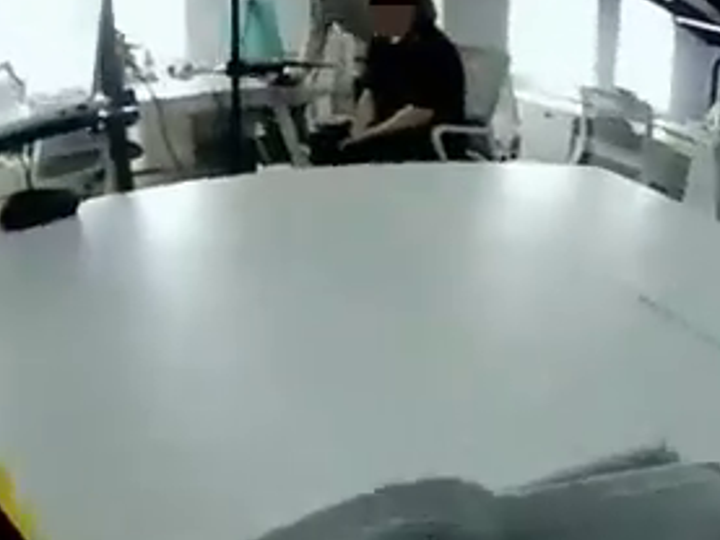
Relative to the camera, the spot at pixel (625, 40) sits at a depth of 502.1cm.
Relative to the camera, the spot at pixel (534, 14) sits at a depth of 456.7cm.
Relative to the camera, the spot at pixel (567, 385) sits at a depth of 32.0cm.
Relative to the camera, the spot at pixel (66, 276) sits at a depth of 40.8cm.
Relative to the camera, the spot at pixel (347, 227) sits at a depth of 54.4cm.
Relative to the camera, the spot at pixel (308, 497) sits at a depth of 21.7cm.
